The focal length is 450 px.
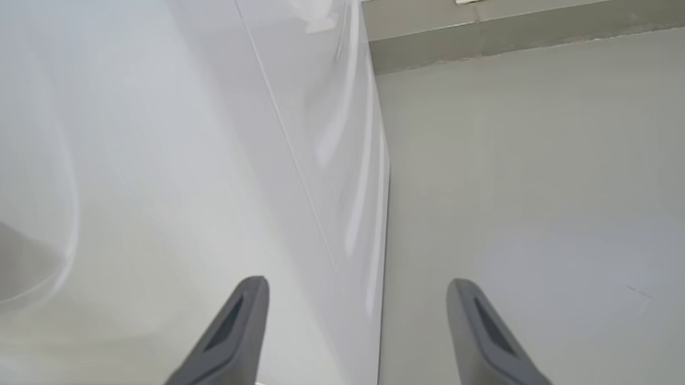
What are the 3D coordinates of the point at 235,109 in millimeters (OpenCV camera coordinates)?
(-46, -36, 201)

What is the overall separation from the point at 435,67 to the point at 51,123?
0.803 m

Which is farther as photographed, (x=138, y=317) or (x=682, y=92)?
(x=682, y=92)

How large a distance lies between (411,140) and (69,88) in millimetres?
610

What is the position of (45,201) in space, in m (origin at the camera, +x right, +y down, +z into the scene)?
(-0.172, 0.005, 0.258)

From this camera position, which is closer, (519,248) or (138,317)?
(138,317)

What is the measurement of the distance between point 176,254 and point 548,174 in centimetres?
52.5

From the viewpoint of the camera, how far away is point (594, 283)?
474 mm

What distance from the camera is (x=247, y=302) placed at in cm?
9.1

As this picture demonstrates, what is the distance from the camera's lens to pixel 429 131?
757mm

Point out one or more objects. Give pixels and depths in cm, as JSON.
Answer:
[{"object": "low grey kerb", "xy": [629, 7], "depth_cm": 79.2}]

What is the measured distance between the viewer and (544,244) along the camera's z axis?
52.9 cm

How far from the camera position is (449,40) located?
0.876m

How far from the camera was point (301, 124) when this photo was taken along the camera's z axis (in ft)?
0.931

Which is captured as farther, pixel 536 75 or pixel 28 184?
pixel 536 75

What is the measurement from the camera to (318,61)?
332mm

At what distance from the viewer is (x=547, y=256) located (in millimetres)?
514

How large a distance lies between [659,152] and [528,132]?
173 mm
